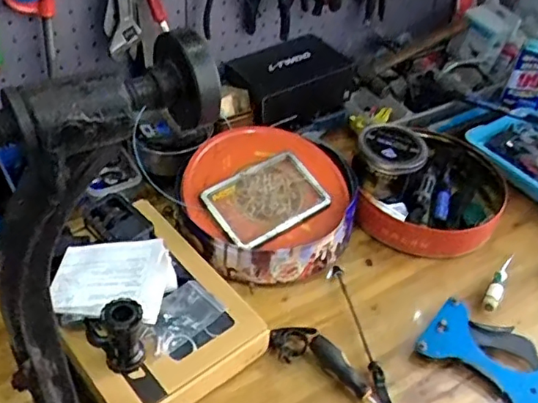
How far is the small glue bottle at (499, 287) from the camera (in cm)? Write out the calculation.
Edges: (511, 255), (489, 311)
Real span ≈ 9.8 cm
Span in the image = sqrt((511 - 489)^2 + (311 - 255)^2) = 60 px
Focal length ≈ 560 px
Distance from the camera = focal length * real span / span in the image = 560 * 9.8 / 60 = 91.5 cm
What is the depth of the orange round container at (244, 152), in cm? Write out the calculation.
Edges: (176, 212), (355, 212)
Real span ≈ 29.1 cm
Span in the image = 355 - 176 = 179 px
Distance from the camera = focal length * real span / span in the image = 560 * 29.1 / 179 = 91.0 cm
